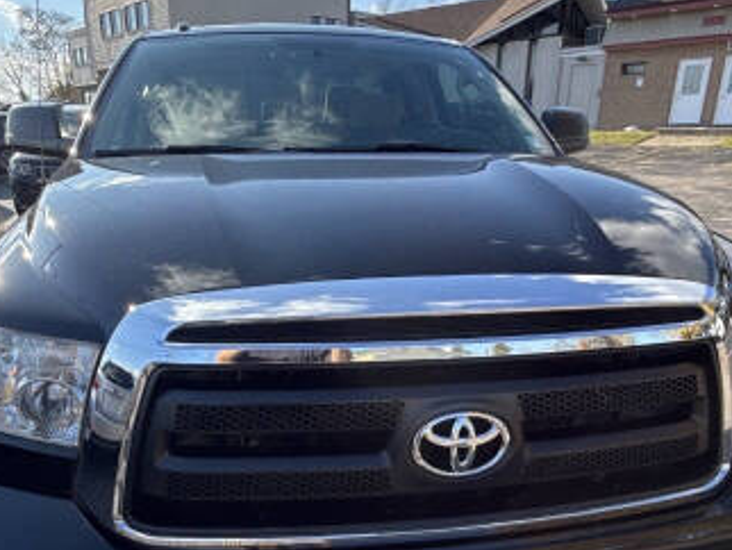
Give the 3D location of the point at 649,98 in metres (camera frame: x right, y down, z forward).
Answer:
(10.01, -6.22, 24.29)

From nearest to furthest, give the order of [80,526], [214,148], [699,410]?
[80,526]
[699,410]
[214,148]

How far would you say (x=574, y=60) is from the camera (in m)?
27.2

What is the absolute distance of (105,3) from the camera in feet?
121

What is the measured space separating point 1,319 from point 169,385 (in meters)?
0.40

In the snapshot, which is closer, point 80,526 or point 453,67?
point 80,526

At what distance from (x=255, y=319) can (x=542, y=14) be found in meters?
29.9

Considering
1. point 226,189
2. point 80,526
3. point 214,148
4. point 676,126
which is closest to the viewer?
point 80,526

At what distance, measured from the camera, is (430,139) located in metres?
2.38

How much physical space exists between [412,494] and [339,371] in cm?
27

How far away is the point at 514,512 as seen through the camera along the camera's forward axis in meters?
1.21

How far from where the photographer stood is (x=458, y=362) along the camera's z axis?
1141 millimetres

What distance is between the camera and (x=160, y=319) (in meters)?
1.09

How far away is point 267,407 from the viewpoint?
1100mm

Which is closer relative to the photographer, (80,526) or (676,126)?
(80,526)

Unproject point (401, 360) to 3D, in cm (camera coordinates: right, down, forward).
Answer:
(6, 15, 111)

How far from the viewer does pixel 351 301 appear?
1109 mm

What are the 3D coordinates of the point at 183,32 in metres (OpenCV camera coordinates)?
(-0.86, -1.11, 2.97)

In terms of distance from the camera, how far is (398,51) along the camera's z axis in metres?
2.96

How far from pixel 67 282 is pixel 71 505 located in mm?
433

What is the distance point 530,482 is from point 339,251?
578mm

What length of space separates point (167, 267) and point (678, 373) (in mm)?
1027

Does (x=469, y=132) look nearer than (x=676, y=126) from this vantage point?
Yes
